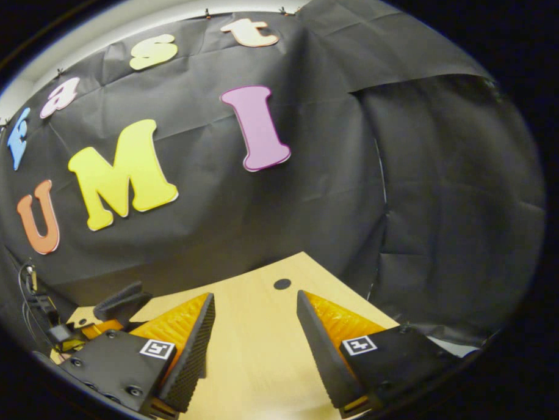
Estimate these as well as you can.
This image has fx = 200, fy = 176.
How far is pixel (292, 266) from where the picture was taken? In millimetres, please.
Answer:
about 636 millimetres
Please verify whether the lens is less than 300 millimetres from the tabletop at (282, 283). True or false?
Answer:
false
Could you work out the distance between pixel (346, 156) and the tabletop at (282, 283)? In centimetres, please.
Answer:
about 57.1 centimetres
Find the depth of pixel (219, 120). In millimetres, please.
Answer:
about 531 millimetres
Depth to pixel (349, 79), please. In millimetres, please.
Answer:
about 647 millimetres
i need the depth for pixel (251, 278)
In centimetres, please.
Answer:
about 61.7 centimetres
